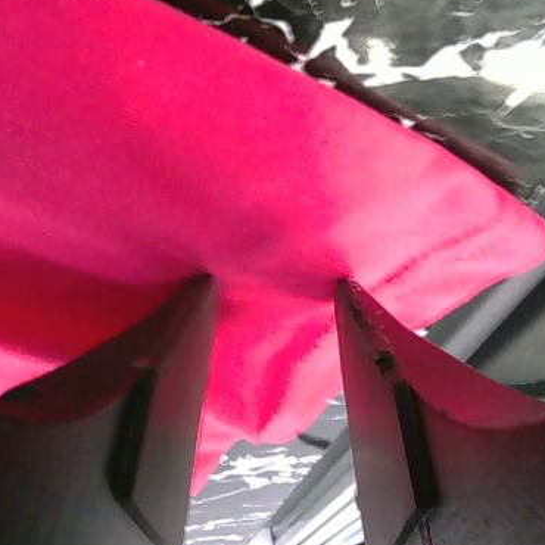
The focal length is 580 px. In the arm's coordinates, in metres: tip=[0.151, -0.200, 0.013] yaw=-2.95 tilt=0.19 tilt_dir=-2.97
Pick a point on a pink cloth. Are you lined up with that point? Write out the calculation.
Pink cloth: pixel (40, 148)
Going straight down, the gripper lands at: (273, 293)
Offset right in the picture ≈ -0.042 m
Offset up in the picture ≈ 0.058 m
Picture right, in the arm's axes = (cos(yaw), sin(yaw)) = (cos(-2.95), sin(-2.95)) = (-0.982, -0.190)
Picture up, in the arm's axes = (-sin(yaw), cos(yaw)) = (0.190, -0.982)
Move = offset right * picture right + offset up * picture up = -0.042 * (-0.982, -0.190) + 0.058 * (0.190, -0.982) = (0.052, -0.049) m
Target = tip + move = (0.151, -0.200) + (0.052, -0.049) = (0.203, -0.249) m
Distance to move = sqrt(0.052^2 + (-0.049)^2) = 0.071 m
Lined up (within 0.02 m)? 0.071 >= 0.02, so no
